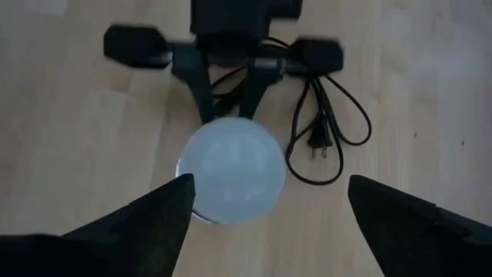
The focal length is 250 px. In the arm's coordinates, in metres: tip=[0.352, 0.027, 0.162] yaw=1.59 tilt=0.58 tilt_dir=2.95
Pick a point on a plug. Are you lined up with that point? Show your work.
Plug: pixel (320, 141)
Where the gripper would land: (236, 188)
Error right in the picture ≈ 0.095 m
Error up in the picture ≈ 0.053 m
Picture right, in the arm's axes = (cos(yaw), sin(yaw)) = (cos(1.59), sin(1.59)) = (-0.019, 1.000)
Picture up, in the arm's axes = (-sin(yaw), cos(yaw)) = (-1.000, -0.019)
Move = error right × picture right + error up × picture up = 0.095 × (-0.019, 1.000) + 0.053 × (-1.000, -0.019) = (-0.055, 0.094) m
Goal = tip + move = (0.352, 0.027) + (-0.055, 0.094) = (0.297, 0.121) m
Distance to move = √((-0.055)² + 0.094²) = 0.109 m
Lined up (within 0.02 m)? 0.109 ≥ 0.02, so no
